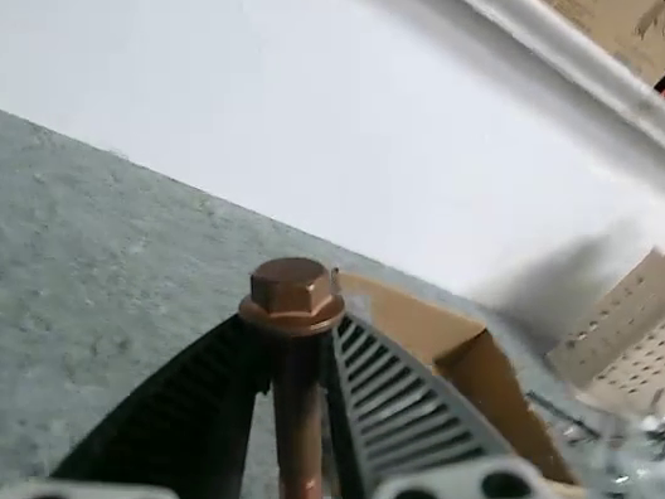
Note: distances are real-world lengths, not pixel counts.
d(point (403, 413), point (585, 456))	47 cm.
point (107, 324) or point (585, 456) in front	Point (107, 324).
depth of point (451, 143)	52 cm.
